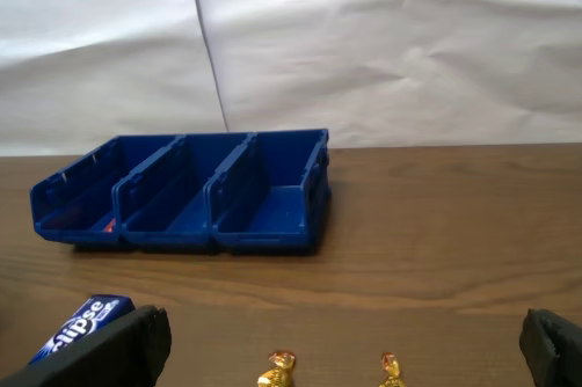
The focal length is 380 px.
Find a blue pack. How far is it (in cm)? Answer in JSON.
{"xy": [104, 307], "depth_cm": 31.6}
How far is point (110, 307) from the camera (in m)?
0.316
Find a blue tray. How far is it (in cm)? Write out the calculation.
Location: (237, 174)
Opposite edges: (31, 198), (328, 188)
Size in the image = √((328 - 31)² + (198 - 188)²) = 297 px
True size ≈ 31.4 cm
Depth = focal length · true size / size in the image = 380 · 31.4 / 297 = 40.2 cm
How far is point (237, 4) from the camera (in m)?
0.528
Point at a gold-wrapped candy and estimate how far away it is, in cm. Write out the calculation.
Location: (275, 380)
Opposite edges: (263, 373), (292, 376)
Size in the image = √((292 - 263)² + (376 - 373)²) = 29 px
True size ≈ 2.1 cm
Depth = focal length · true size / size in the image = 380 · 2.1 / 29 = 27.5 cm
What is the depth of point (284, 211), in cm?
46.7
